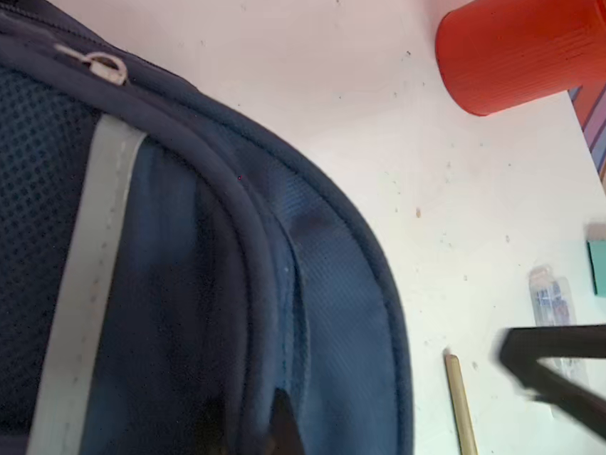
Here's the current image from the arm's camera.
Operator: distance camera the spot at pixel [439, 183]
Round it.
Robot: 0.47 m.
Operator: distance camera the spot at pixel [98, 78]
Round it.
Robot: 0.09 m.
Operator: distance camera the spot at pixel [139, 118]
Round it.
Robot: 0.09 m.
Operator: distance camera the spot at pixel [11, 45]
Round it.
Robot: 0.09 m.
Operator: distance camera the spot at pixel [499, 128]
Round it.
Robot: 0.54 m.
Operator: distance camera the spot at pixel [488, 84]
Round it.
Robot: 0.47 m.
